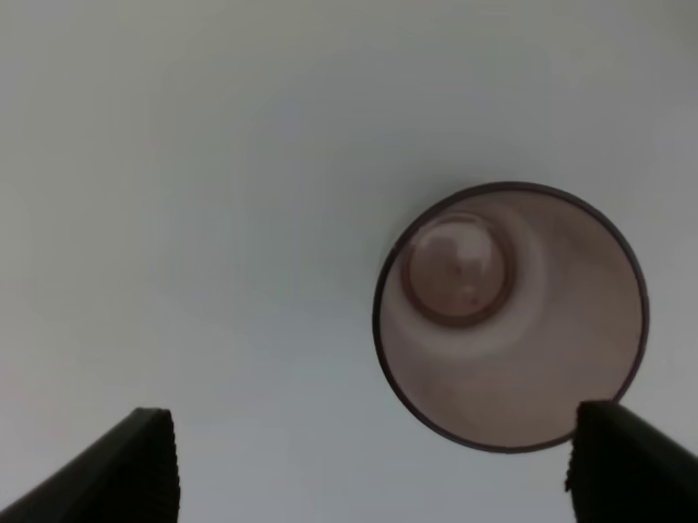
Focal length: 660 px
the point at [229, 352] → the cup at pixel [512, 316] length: 11.5 cm
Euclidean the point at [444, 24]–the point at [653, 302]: 13.7 cm
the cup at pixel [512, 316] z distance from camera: 26.3 cm
